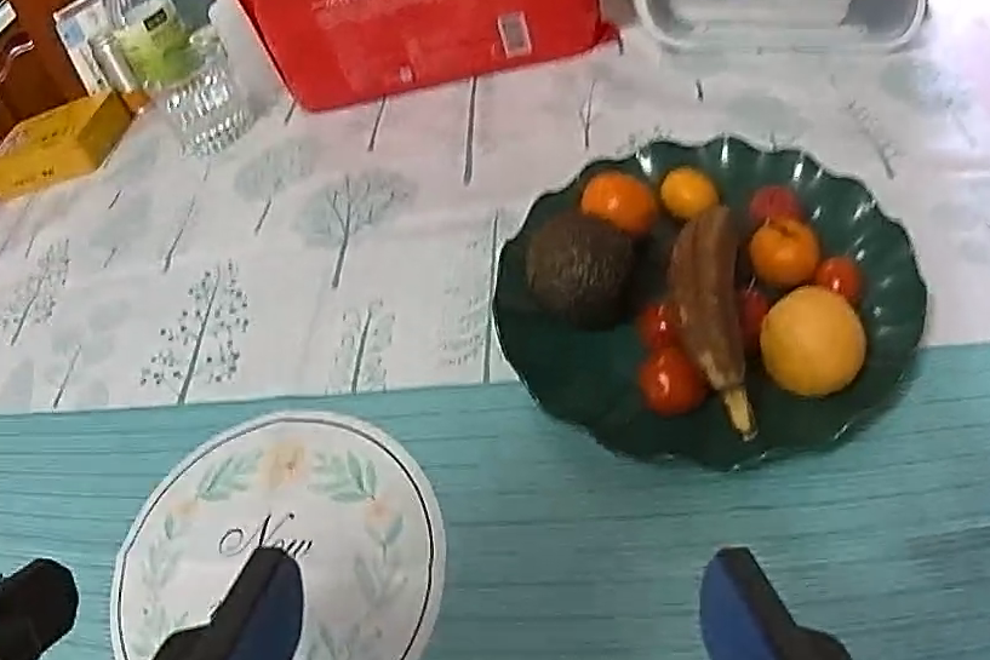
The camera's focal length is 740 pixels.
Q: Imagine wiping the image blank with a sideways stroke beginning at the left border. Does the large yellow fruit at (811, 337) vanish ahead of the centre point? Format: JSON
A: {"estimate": "no"}
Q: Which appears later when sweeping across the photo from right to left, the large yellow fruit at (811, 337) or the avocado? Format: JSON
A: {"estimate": "the avocado"}
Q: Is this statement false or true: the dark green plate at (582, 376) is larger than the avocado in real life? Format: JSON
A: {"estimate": "true"}
